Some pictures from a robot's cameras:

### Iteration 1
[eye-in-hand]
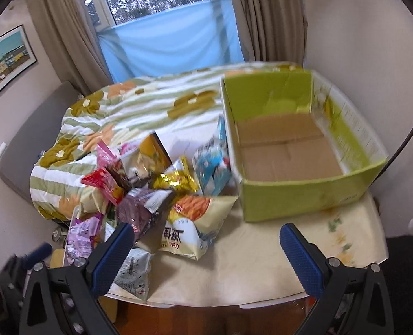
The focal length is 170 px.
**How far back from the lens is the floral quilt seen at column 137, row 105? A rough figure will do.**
43 inches.

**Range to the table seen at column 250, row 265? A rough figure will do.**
10 inches.

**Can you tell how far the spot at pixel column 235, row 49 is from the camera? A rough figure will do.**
56 inches.

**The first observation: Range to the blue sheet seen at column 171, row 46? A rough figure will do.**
53 inches.

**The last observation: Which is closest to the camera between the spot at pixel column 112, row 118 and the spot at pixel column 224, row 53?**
The spot at pixel column 112, row 118.


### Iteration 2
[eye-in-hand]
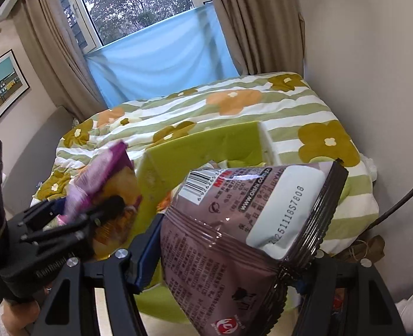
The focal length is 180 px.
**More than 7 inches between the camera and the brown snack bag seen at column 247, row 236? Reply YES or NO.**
NO.

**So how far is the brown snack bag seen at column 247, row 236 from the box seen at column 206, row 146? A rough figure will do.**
13 inches.

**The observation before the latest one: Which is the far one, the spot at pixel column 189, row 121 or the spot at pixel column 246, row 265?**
The spot at pixel column 189, row 121.

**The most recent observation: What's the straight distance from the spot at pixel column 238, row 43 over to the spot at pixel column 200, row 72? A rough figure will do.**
18 inches.

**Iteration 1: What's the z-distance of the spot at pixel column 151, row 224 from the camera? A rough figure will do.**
11 inches.

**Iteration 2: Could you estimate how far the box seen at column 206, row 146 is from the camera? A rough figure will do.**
15 inches.

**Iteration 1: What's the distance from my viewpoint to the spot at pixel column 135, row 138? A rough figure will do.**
35 inches.

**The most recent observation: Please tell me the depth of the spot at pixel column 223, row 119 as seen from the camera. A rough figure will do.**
36 inches.

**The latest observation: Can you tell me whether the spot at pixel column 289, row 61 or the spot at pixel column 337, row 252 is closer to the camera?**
The spot at pixel column 337, row 252.

